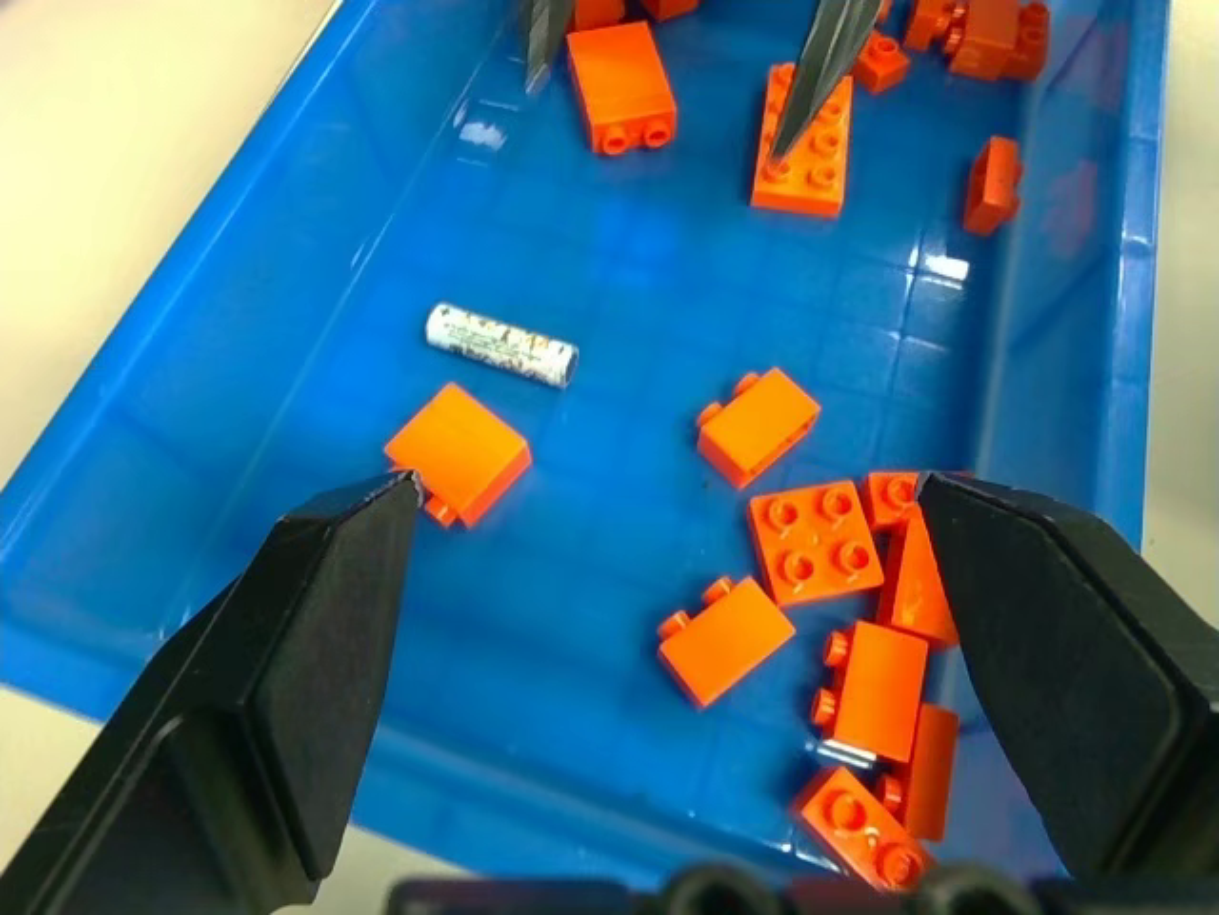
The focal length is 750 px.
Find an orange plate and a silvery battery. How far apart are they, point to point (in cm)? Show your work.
Orange plate: pixel (467, 456), depth: about 19.8 cm
Silvery battery: pixel (509, 347), depth: about 21.1 cm
Difference in the image plane: about 3.2 cm
Depth difference = 21.1 - 19.8 = 1.3 cm
Straight-line distance = sqrt(difference in the image plane^2 + depth difference^2) = sqrt(3.2^2 + 1.3^2) = 3.5 cm
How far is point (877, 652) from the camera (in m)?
0.179
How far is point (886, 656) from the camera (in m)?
0.178
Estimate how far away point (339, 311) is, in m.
0.231
